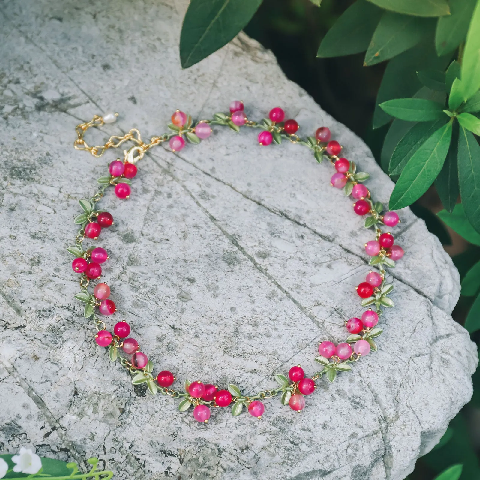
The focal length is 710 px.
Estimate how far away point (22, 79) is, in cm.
37.0
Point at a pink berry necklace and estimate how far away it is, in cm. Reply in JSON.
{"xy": [122, 328], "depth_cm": 33.4}
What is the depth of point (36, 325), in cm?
33.3
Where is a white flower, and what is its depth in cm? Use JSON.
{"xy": [27, 462], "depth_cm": 29.5}
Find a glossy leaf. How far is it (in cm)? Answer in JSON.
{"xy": [421, 169], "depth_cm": 31.0}
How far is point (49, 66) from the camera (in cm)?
37.4
